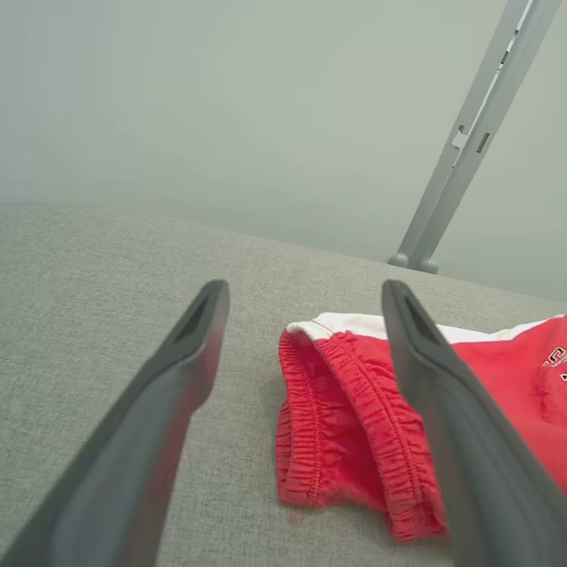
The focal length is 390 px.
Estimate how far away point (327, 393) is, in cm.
22.0
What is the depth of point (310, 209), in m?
0.730
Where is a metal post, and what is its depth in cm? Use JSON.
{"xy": [506, 64], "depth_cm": 59.2}
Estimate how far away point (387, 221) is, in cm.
74.0
